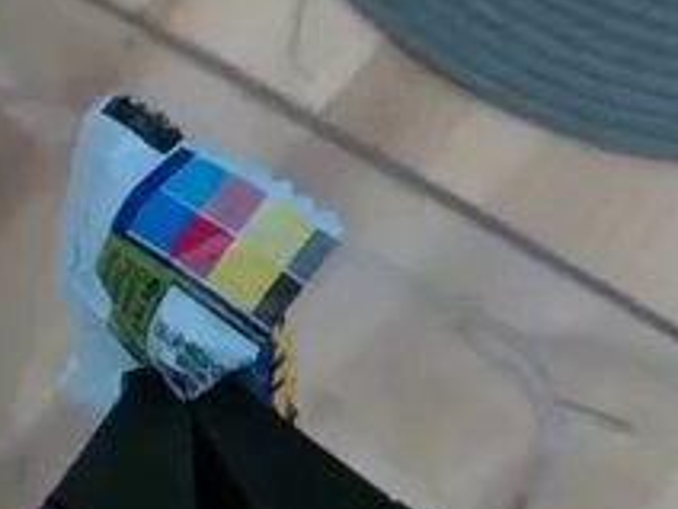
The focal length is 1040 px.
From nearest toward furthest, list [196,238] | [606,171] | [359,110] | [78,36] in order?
[196,238]
[78,36]
[359,110]
[606,171]

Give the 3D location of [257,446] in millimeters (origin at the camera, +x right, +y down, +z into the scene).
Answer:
(-7, 16, 87)

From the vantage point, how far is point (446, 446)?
11.28 inches

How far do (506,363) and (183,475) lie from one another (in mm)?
216

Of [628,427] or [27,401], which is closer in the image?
[27,401]

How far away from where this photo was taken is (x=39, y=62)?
0.748 feet

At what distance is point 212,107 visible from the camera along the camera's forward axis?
0.805ft

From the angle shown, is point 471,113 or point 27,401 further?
point 471,113

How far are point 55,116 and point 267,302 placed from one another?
0.478 ft

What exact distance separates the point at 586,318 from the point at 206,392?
0.210m

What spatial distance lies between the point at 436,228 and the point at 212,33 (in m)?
0.076

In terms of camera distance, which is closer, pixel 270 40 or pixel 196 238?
pixel 196 238

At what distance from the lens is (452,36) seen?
0.869ft

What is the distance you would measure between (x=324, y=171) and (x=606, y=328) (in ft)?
0.296

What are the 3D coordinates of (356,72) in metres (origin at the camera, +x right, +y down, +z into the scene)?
(0.003, -0.044, 0.257)

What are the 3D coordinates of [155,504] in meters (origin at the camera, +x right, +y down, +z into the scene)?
(-0.013, 0.018, 0.075)

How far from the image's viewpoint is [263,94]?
0.250 meters

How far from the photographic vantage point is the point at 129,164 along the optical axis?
0.107 metres

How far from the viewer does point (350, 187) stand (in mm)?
263

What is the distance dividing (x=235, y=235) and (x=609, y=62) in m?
0.200

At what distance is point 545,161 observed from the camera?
0.282 m

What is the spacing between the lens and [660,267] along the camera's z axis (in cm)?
30.1

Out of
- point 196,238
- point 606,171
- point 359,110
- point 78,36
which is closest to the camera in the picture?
point 196,238
